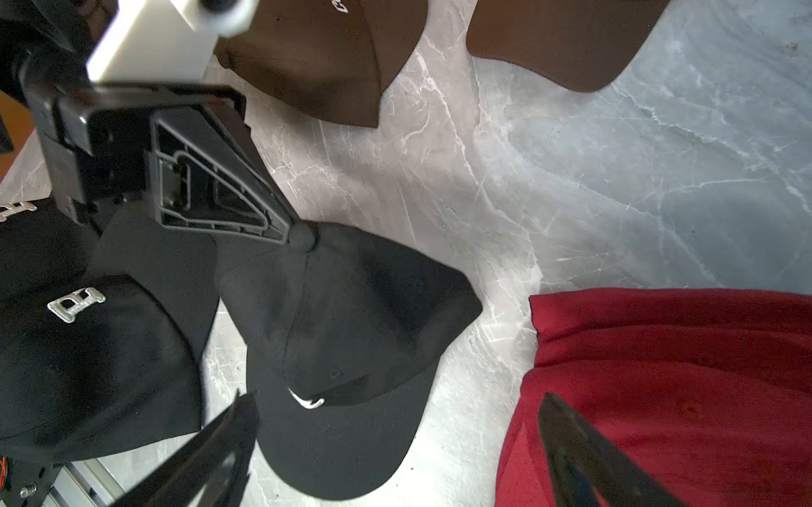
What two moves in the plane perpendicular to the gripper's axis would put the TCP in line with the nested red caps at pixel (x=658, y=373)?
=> right: 12.4 cm, down: 2.3 cm
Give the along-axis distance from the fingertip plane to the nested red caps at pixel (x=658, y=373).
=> around 3.5 cm
